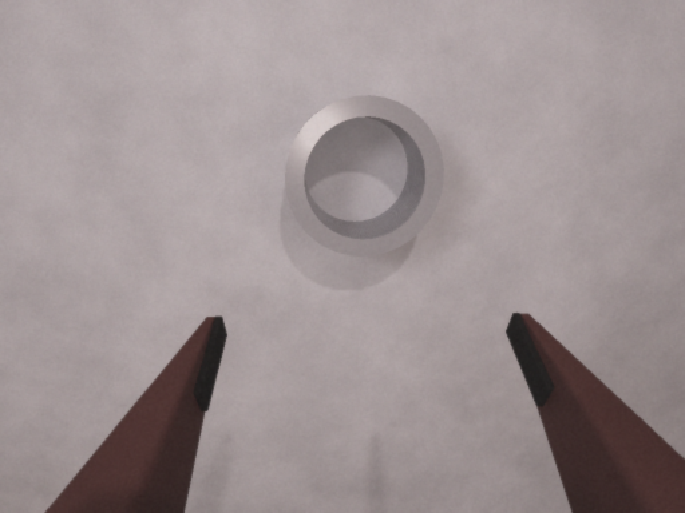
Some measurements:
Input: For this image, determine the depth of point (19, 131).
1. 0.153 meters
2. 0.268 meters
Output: 2
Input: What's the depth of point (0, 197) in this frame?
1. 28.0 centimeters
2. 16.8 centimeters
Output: 1
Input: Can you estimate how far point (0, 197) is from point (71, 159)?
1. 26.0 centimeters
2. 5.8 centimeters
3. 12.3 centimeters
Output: 2
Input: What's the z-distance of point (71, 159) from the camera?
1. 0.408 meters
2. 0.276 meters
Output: 2
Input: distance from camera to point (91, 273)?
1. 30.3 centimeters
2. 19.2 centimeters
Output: 1
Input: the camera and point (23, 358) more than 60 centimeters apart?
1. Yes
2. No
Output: 2
